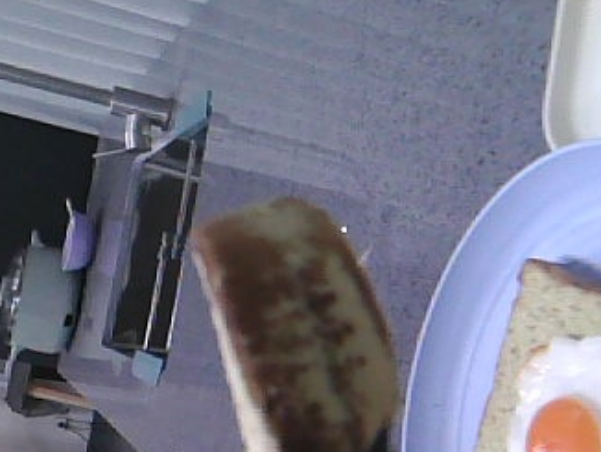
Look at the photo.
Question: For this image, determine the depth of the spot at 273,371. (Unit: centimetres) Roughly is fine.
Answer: In camera coordinates, the spot at 273,371 has a depth of 10 centimeters.

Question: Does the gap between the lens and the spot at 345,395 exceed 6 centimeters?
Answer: Yep

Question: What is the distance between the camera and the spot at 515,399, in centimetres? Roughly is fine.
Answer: The camera sees the spot at 515,399 at a depth of 36 centimeters.

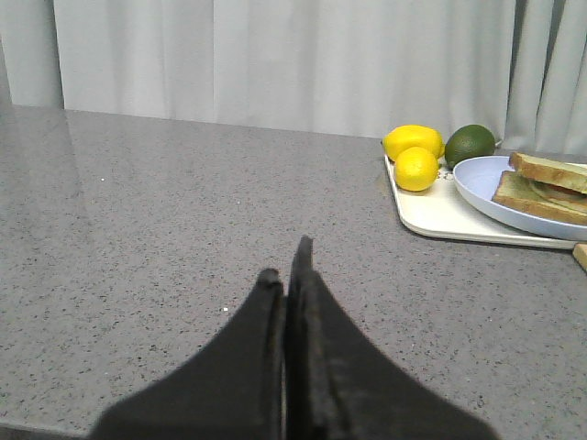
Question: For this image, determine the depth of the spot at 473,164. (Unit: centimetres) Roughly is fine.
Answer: In camera coordinates, the spot at 473,164 has a depth of 65 centimeters.

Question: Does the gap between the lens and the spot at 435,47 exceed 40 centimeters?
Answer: Yep

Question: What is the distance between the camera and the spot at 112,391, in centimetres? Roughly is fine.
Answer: The camera sees the spot at 112,391 at a depth of 30 centimeters.

